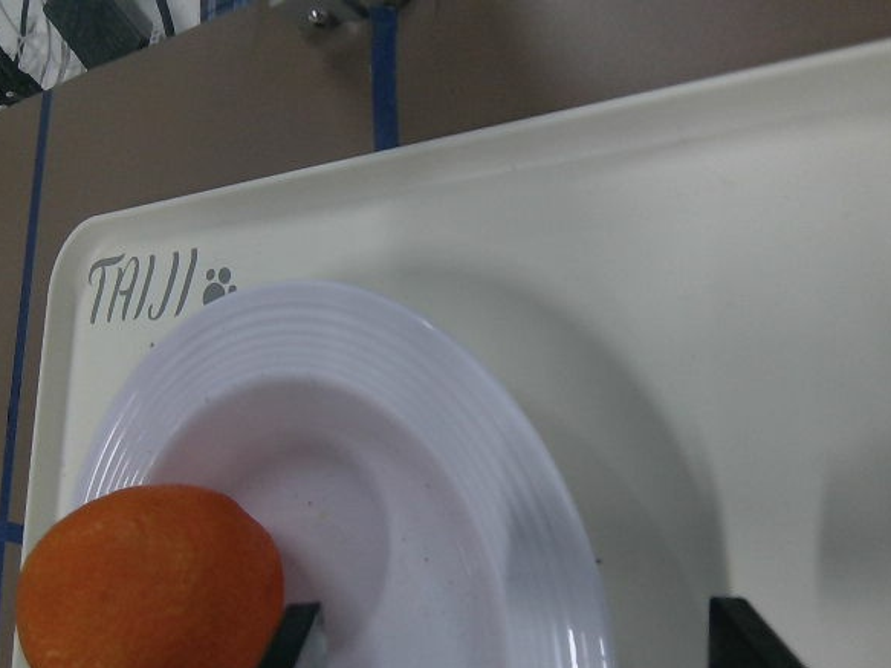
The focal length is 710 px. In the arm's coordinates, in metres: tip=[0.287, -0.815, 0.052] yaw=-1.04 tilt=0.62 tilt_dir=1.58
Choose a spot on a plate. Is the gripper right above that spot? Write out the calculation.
Plate: pixel (411, 497)
Going straight down, the gripper lands at: (545, 617)
Gap right in the image ≈ -0.055 m
Gap up in the image ≈ 0.031 m
Image right, in the arm's axes = (cos(yaw), sin(yaw)) = (cos(-1.04), sin(-1.04)) = (0.506, -0.862)
Image up, in the arm's axes = (-sin(yaw), cos(yaw)) = (0.862, 0.506)
Move = gap right · image right + gap up · image up = -0.055 · (0.506, -0.862) + 0.031 · (0.862, 0.506) = (-0.001, 0.063) m
Target = tip + move = (0.287, -0.815) + (-0.001, 0.063) = (0.286, -0.752) m
Distance to move = √((-0.001)² + 0.063²) = 0.063 m
Lined up (within 0.02 m)? 0.063 ≥ 0.02, so no
